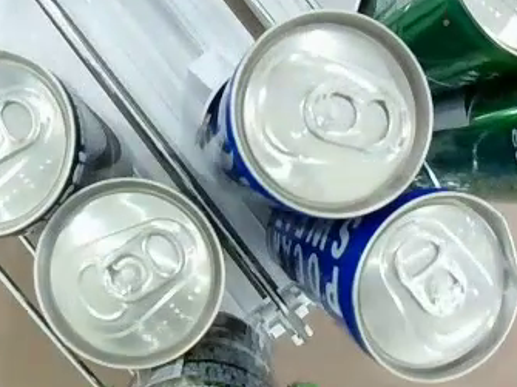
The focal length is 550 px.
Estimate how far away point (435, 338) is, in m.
0.141
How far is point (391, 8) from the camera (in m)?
0.171
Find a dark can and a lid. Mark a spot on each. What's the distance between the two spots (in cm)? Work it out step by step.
Dark can: at (486, 3), depth: about 13.1 cm
Lid: at (332, 124), depth: about 13.1 cm
Gap across the image: about 6.1 cm
Depth gap = 13.1 - 13.1 = 0.0 cm
Total distance = sqrt(gap across the image^2 + depth gap^2) = sqrt(6.1^2 + 0.0^2) = 6.1 cm
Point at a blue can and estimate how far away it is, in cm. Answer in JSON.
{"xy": [419, 275], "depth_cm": 13.6}
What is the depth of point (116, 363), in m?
0.150
